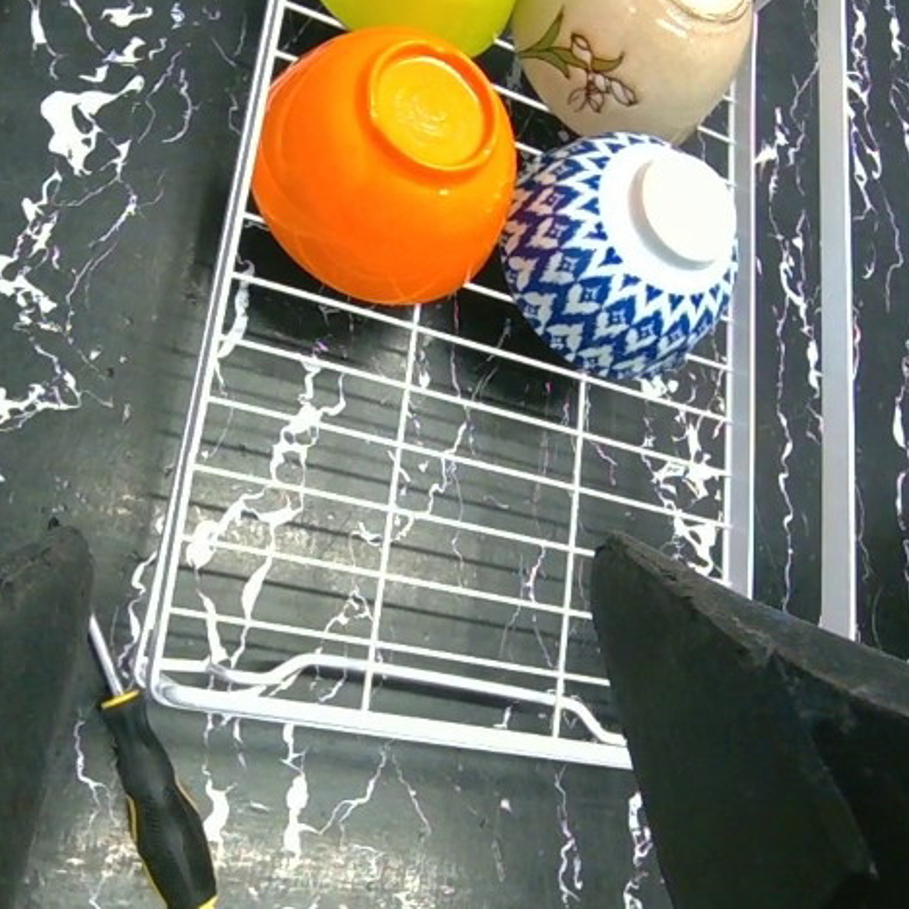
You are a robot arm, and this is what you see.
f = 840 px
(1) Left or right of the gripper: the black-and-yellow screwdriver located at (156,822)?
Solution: Left.
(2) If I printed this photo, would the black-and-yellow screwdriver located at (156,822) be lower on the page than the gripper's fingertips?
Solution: Yes.
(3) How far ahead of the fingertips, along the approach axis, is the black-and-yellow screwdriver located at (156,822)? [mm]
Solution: Approximately 9 millimetres.
